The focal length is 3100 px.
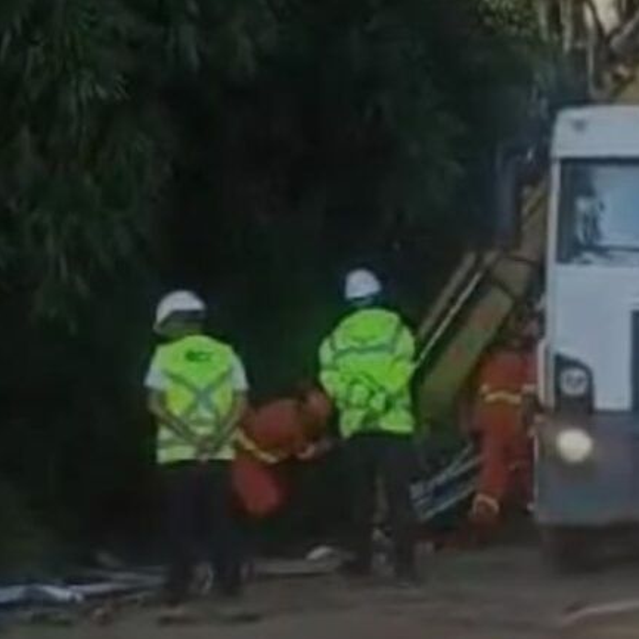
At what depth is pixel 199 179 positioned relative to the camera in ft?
68.1

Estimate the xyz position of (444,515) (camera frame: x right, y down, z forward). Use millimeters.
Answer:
(818, 1281, 20171)

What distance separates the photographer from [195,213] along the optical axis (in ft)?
68.6

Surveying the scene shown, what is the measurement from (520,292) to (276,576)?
3.36 meters

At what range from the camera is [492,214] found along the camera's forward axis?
1884 centimetres

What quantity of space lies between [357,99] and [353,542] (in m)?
3.51

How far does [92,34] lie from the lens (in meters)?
16.8

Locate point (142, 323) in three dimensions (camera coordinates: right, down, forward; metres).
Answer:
(-1.13, 0.03, 19.76)

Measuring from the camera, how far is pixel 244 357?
2075cm

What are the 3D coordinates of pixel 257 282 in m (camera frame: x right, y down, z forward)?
(-0.42, -0.25, 20.86)

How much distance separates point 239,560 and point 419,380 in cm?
470

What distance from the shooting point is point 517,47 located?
74.6ft

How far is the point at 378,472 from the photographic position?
17.2m

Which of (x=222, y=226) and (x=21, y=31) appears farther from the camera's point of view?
(x=222, y=226)

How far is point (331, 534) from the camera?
799 inches

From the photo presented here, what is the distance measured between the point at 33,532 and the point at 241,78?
9.94 feet

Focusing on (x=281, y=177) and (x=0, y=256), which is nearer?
(x=0, y=256)

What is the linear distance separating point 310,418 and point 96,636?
14.3 ft

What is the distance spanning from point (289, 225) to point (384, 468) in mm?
4057

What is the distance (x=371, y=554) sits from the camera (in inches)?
689

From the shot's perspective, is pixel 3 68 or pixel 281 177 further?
pixel 281 177
